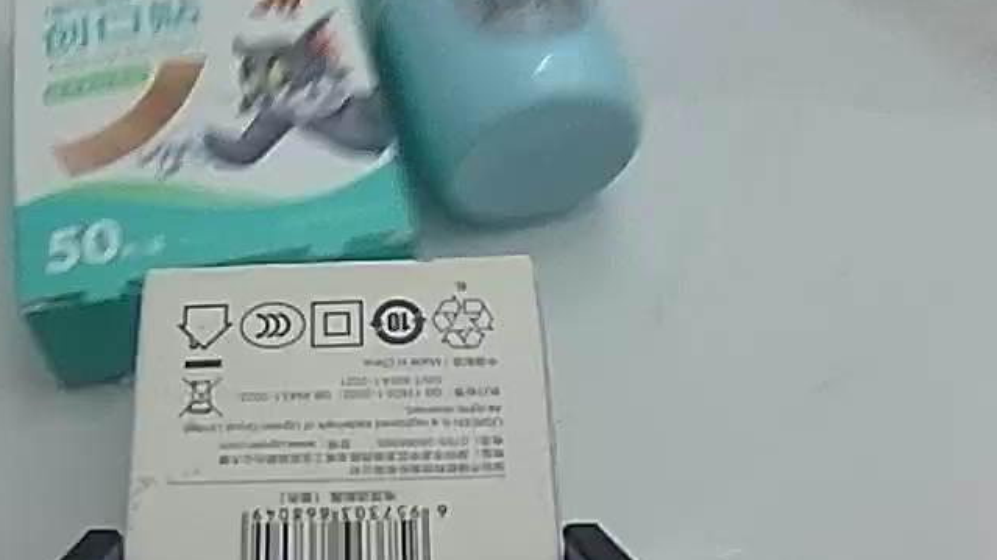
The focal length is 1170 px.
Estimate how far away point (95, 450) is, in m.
0.211
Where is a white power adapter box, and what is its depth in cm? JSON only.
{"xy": [342, 559], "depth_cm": 13.2}
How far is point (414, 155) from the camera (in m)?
0.233
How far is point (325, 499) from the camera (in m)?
0.136
